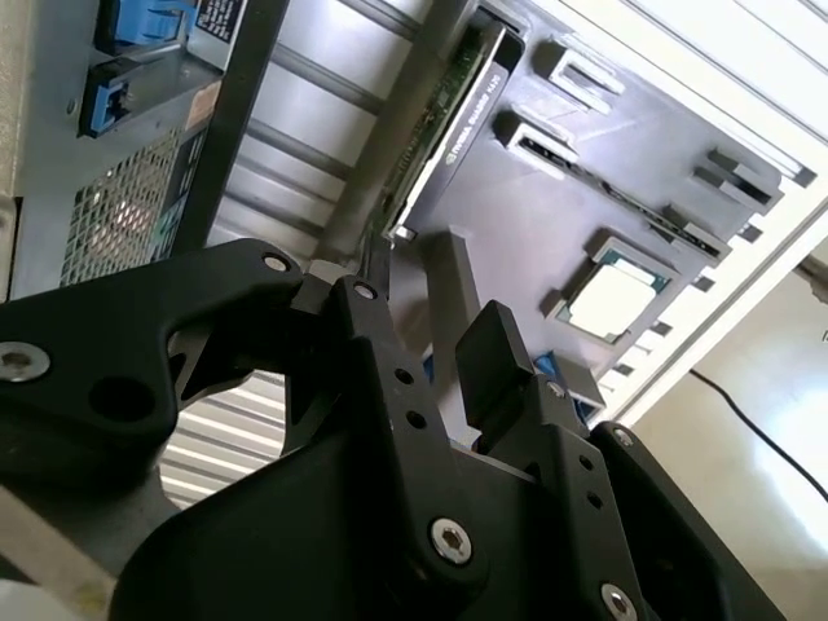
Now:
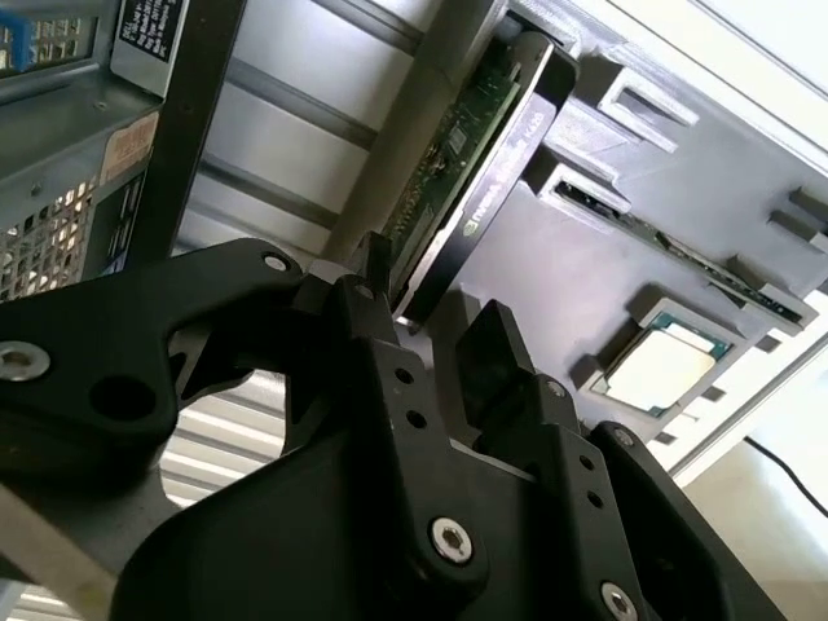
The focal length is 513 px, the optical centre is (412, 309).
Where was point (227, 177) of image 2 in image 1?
[267, 138]
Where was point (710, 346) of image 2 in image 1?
[652, 279]
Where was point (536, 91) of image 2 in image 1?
[494, 60]
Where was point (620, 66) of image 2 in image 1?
[565, 48]
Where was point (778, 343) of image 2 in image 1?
[712, 283]
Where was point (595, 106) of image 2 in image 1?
[548, 79]
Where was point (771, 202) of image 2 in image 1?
[694, 160]
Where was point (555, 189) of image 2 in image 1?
[520, 143]
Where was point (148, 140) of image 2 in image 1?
[212, 102]
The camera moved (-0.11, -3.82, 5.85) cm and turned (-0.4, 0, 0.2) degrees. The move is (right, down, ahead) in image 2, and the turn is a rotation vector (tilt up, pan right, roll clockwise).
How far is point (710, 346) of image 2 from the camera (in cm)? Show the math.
In image 1: (652, 279)
Lens distortion: small
Without the rotation = (652, 279) rotated by (0.4, 0, -0.2) degrees = (652, 275)
Disparity in y = 275 − 346 = -71 px
Pixels from centre = 275 − 309 = -34 px
Depth = (focal length × move down − pixels from centre × move ahead) ÷ disparity = (513 × (-3.82) − (-34) × 5.85) ÷ (-71) = (-1959.66 − (-198.9)) ÷ (-71) = -1760.76 ÷ (-71) = 24.8 cm
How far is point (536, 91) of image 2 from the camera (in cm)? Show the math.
In image 1: (494, 60)
Lens distortion: small
Without the rotation = (494, 60) rotated by (0.4, 0, -0.2) degrees = (493, 55)
Disparity in x = 493 − 536 = -43 px
Pixels from centre = 493 − 412 = 81 px
Depth = (focal length × move right − pixels from centre × move ahead) ÷ disparity = (513 × (-0.11) − 81 × 5.85) ÷ (-43) = (-56.43 − 473.85) ÷ (-43) = -530.28 ÷ (-43) = 12.3 cm
